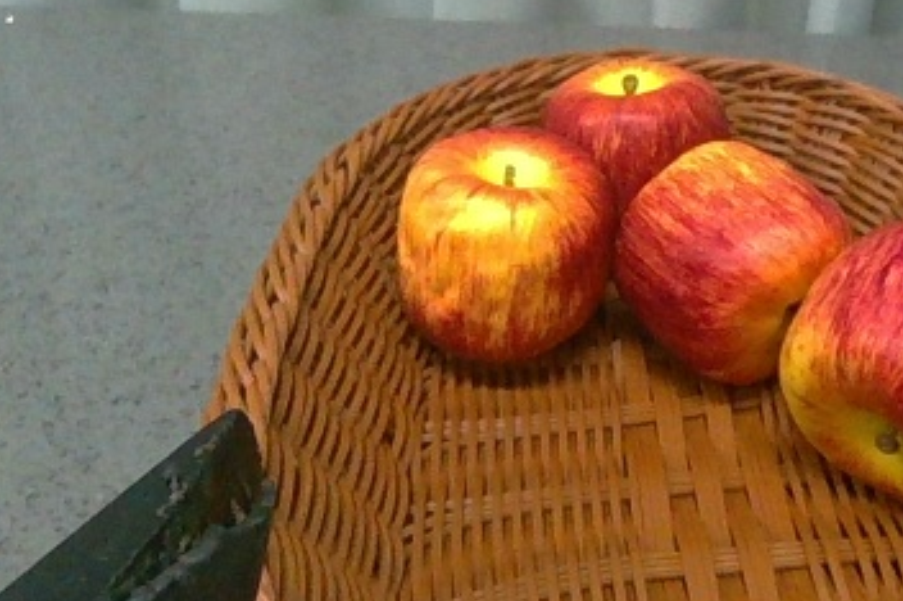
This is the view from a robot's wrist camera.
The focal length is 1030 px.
- Tool tip up/down in camera frame to the brown woven wicker basket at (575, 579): Down.
- the brown woven wicker basket along-axis offset from the fingertips: 98 millimetres.
- the brown woven wicker basket lateral offset from jaws: Left 10 millimetres.
